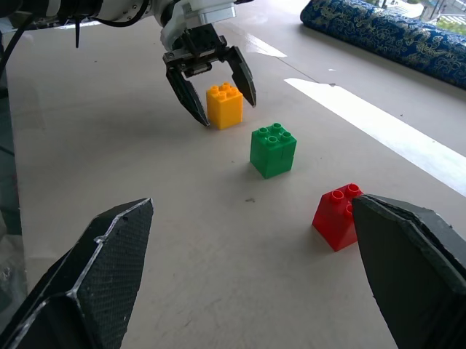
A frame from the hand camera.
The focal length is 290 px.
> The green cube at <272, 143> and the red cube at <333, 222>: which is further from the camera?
I think the green cube.
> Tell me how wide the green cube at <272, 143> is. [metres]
Maybe 0.048 metres.
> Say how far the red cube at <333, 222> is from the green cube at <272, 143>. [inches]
It's about 3.2 inches.
